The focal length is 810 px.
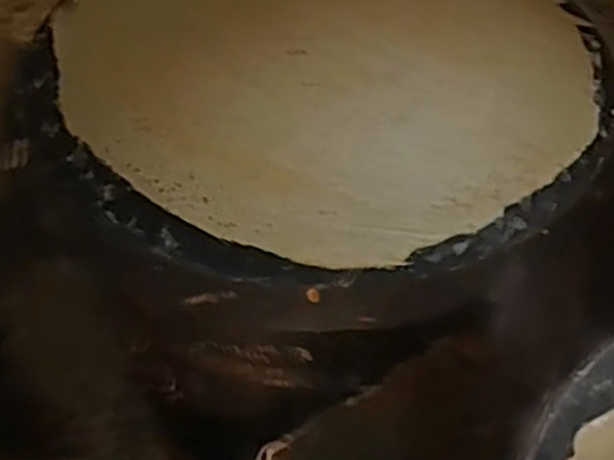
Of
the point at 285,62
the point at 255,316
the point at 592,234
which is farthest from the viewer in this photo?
the point at 285,62

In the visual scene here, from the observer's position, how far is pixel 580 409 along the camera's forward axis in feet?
1.930

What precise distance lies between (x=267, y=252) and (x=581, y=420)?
0.286 meters

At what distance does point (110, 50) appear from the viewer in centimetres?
84.6

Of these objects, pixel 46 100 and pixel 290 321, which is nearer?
pixel 290 321

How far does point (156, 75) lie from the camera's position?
818 millimetres

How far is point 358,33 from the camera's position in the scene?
34.66 inches

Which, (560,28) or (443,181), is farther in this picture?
(560,28)

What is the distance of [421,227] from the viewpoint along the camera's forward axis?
2.296 ft

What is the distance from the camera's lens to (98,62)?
2.742ft

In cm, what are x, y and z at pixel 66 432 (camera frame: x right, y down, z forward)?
(-34.4, 29.5, 121.6)

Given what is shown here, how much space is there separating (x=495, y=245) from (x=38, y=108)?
0.449 meters

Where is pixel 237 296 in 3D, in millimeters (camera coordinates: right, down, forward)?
(-55, 55, 676)

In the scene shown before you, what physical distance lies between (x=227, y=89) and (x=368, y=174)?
0.172 m

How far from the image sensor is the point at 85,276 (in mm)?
819

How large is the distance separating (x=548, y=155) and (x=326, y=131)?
0.697 ft

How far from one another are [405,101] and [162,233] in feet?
0.908

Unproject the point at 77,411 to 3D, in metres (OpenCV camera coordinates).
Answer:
(-0.328, 0.264, 1.216)

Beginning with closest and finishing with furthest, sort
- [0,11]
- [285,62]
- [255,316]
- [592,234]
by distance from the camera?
[255,316] < [592,234] < [285,62] < [0,11]

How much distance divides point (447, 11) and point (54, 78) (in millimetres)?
416

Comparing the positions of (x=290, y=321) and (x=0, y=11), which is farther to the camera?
(x=0, y=11)

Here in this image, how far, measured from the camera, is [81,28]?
88.1 centimetres

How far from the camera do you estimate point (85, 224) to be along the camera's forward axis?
73.7 centimetres
